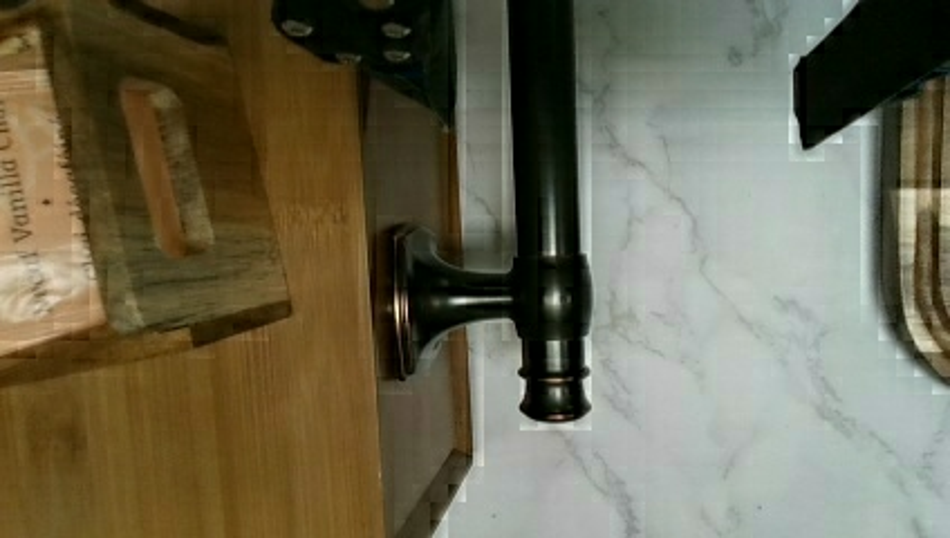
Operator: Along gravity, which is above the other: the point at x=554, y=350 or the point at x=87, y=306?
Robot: the point at x=87, y=306
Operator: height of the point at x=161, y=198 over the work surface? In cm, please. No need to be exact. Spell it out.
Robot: seventeen centimetres
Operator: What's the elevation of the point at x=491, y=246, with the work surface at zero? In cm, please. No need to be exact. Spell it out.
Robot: zero centimetres
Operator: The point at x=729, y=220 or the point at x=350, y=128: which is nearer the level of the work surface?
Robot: the point at x=729, y=220
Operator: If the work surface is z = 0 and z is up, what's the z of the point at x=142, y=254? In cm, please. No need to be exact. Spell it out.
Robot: eighteen centimetres
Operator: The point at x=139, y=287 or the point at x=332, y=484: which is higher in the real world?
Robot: the point at x=139, y=287
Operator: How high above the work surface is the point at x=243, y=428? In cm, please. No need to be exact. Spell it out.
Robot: thirteen centimetres
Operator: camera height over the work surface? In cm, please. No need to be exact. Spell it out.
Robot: thirty-one centimetres
